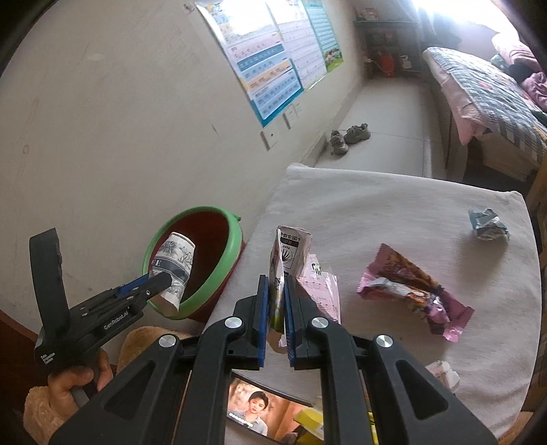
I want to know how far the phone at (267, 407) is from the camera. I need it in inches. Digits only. 7.5
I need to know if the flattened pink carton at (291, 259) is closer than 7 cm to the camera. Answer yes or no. No.
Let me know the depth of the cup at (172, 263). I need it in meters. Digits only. 0.221
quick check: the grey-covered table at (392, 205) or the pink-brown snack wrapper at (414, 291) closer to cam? pink-brown snack wrapper
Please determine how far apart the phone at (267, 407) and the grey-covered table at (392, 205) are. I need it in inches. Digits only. 13.5
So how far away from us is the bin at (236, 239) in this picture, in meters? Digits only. 0.345
